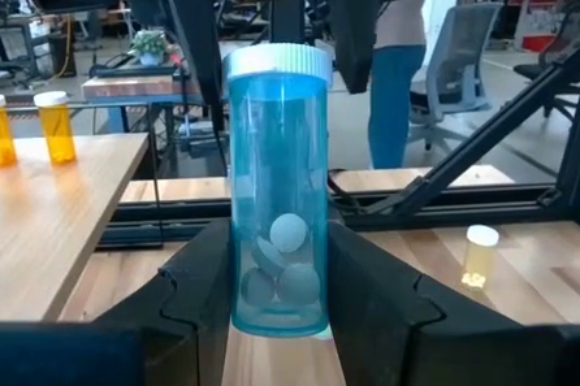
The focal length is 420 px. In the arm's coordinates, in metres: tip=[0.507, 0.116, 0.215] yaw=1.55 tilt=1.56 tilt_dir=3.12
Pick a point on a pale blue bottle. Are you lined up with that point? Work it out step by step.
Pale blue bottle: at (277, 191)
Going straight down, the gripper lands at: (283, 240)
Error right in the picture ≈ -0.002 m
Error up in the picture ≈ -0.014 m, after correcting for the viewing angle (in raw pixels, the point is above the landing spot)
Picture right, in the arm's axes = (cos(yaw), sin(yaw)) = (cos(1.55), sin(1.55)) = (0.021, 1.000)
Picture up, in the arm's axes = (-sin(yaw), cos(yaw)) = (-1.000, 0.021)
Move = error right * picture right + error up * picture up = -0.002 * (0.021, 1.000) + (-0.014) * (-1.000, 0.021) = (0.014, -0.002) m
New position = tip + move = (0.507, 0.116) + (0.014, -0.002) = (0.521, 0.114) m
Distance to move = sqrt(0.014^2 + (-0.002)^2) = 0.014 m
Lined up (within 0.02 m)? 0.014 < 0.02, so yes
